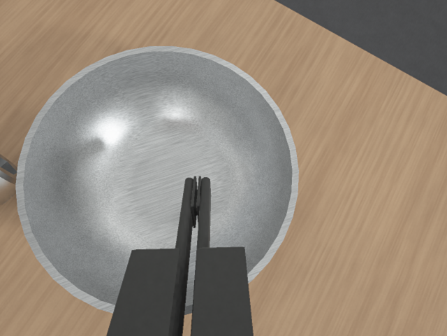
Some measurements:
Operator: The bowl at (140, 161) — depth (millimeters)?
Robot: 165 mm
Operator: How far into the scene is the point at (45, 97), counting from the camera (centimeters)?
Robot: 17.4 cm
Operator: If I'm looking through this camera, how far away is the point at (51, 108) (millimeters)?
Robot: 127 mm
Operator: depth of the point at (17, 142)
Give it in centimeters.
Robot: 16.6 cm
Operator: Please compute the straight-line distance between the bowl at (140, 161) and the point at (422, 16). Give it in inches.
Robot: 67.1 in
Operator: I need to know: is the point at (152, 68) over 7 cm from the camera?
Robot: Yes
